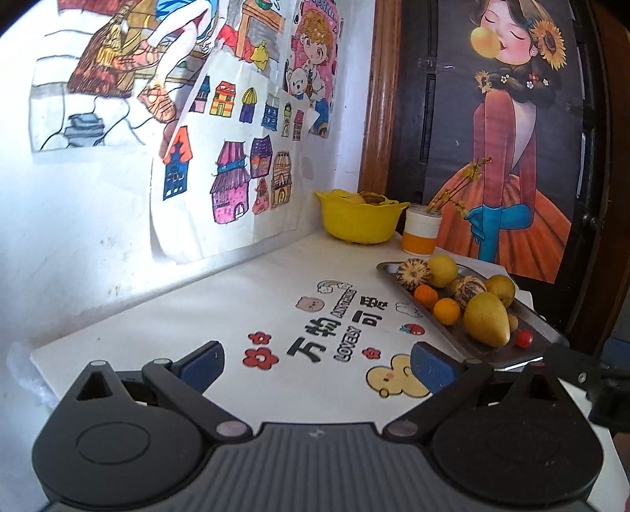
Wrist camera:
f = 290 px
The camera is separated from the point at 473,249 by 88.5 centimeters.
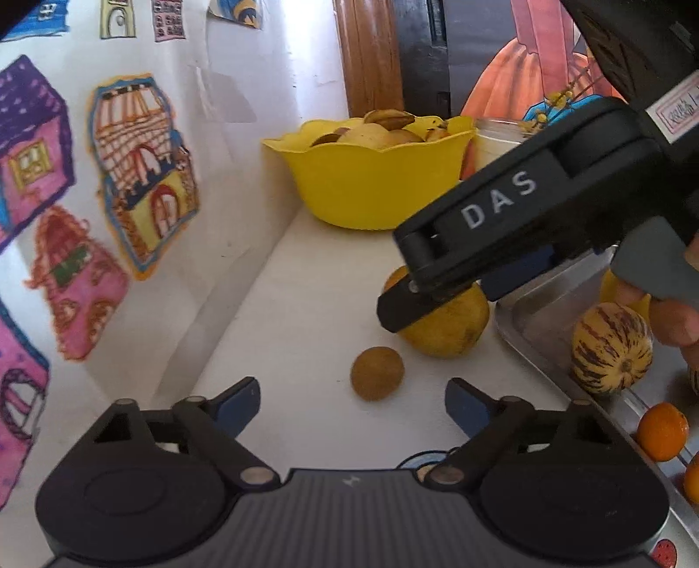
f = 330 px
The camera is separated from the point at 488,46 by 43.1 centimeters.
